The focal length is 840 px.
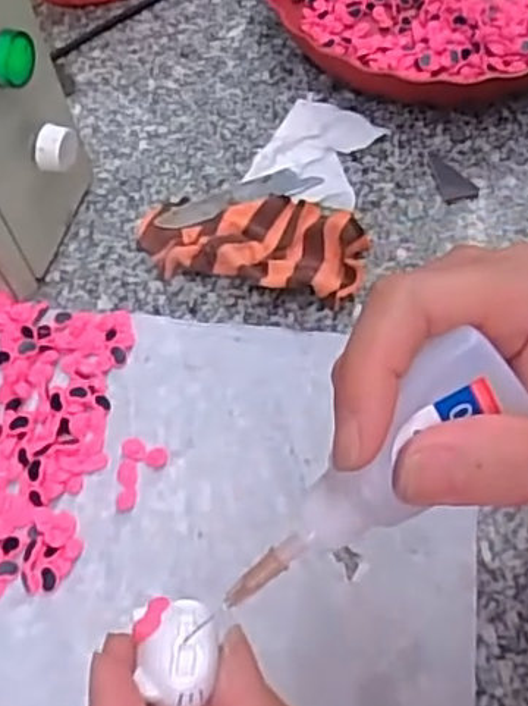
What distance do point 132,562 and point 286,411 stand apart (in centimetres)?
10.5

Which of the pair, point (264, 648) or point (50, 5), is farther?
point (50, 5)

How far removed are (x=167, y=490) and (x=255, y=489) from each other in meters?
0.044

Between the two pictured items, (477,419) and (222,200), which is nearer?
(477,419)

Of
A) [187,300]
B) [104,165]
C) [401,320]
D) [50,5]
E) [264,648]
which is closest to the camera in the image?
[401,320]

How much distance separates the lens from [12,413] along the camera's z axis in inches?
17.85

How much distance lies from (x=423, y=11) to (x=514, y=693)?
440 mm

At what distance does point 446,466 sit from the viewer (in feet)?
0.655

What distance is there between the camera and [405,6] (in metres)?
0.590

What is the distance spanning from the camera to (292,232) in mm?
497

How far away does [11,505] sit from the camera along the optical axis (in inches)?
17.17

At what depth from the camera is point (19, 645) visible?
0.409m

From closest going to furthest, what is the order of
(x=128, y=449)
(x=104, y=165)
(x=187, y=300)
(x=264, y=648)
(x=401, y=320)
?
(x=401, y=320) < (x=264, y=648) < (x=128, y=449) < (x=187, y=300) < (x=104, y=165)

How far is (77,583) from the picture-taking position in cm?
42.0

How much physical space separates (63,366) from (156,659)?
0.269 meters

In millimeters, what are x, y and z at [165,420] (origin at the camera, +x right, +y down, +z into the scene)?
(-51, 33, 456)

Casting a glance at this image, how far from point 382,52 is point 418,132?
0.207 feet

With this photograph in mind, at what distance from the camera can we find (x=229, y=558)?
0.417m

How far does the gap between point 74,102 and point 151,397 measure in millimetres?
243

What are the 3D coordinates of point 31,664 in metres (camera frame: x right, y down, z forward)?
(-0.102, 0.134, 0.405)

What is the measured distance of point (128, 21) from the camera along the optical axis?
24.17 inches

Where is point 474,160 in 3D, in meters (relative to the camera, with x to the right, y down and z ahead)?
(0.137, -0.125, 0.526)
